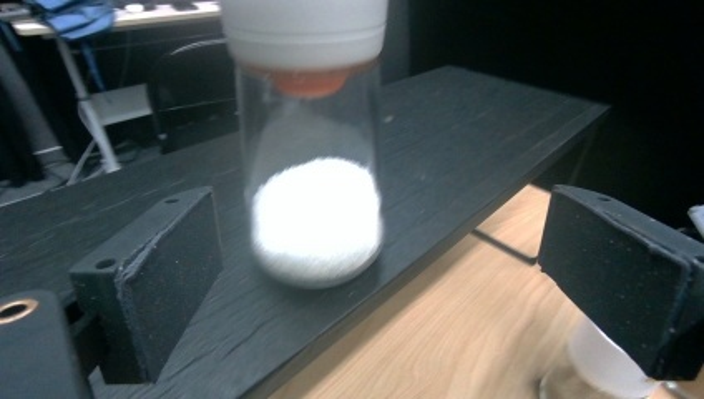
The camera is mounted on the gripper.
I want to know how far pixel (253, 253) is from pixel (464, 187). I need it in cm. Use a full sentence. Taking depth into account, pixel (253, 253) and pixel (464, 187) are 12.7 cm apart.
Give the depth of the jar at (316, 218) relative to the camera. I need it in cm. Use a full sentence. Seen from the camera, the jar at (316, 218) lies at a depth of 12.9 cm.
